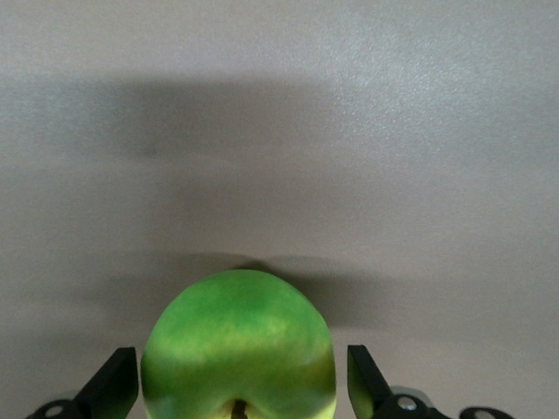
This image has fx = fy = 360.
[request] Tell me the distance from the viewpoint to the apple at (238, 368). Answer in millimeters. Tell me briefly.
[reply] I'd say 121 mm.
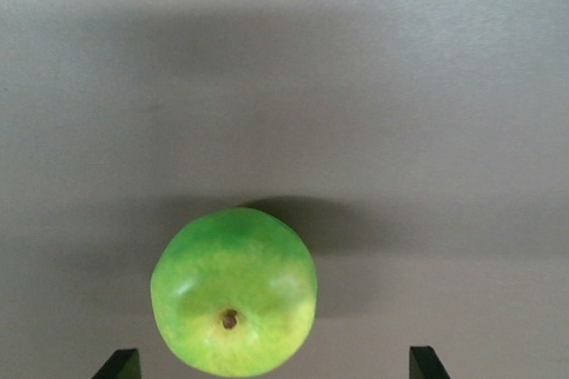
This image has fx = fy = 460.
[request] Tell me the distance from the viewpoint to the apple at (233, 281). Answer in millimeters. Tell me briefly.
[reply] I'd say 199 mm.
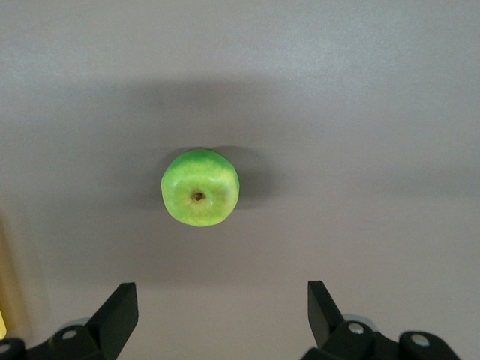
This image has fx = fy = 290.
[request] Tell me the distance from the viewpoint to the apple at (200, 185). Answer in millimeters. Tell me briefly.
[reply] I'd say 281 mm.
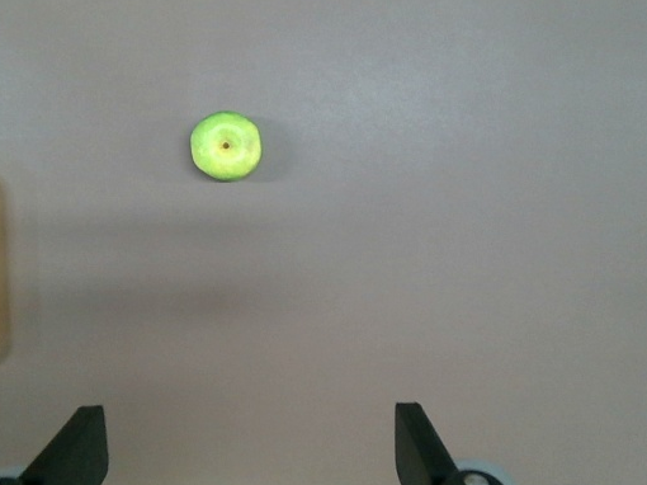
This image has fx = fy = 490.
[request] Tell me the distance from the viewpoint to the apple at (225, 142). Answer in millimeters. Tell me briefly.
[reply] I'd say 542 mm.
